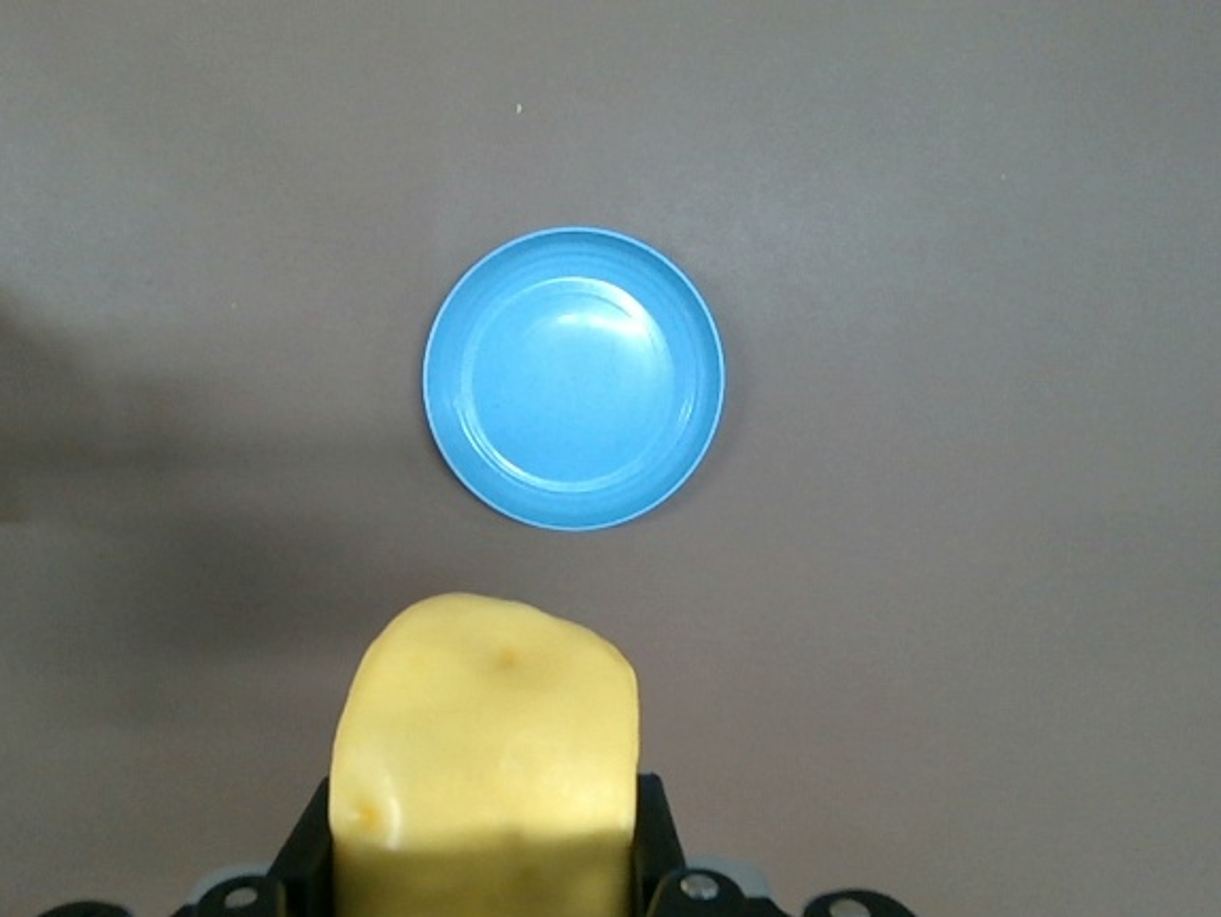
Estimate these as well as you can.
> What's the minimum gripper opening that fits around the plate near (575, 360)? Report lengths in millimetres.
198 mm
